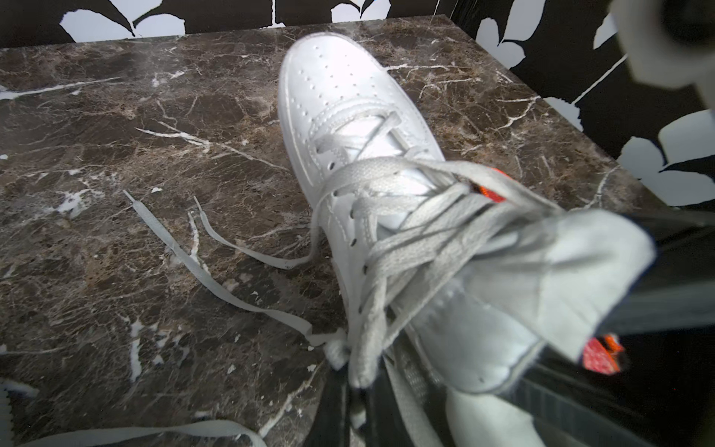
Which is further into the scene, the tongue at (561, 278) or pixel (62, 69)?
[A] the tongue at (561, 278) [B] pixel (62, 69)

B

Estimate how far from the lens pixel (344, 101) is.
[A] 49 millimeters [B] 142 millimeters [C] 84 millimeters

B

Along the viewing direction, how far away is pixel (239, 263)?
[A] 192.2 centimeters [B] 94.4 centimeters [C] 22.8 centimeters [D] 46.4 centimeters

C

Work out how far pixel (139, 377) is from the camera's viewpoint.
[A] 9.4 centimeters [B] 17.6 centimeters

B

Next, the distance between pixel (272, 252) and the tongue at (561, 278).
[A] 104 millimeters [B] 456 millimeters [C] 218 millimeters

C

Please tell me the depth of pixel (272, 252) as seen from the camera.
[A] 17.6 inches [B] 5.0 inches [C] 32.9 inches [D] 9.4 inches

D

